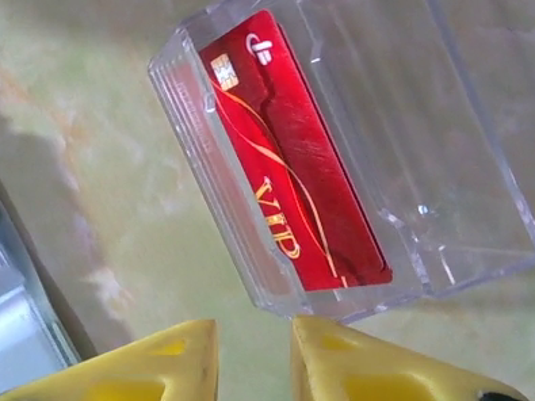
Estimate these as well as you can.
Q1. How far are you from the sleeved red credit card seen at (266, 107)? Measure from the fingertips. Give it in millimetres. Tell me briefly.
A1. The sleeved red credit card seen at (266, 107) sits 84 mm from the gripper's fingertips.

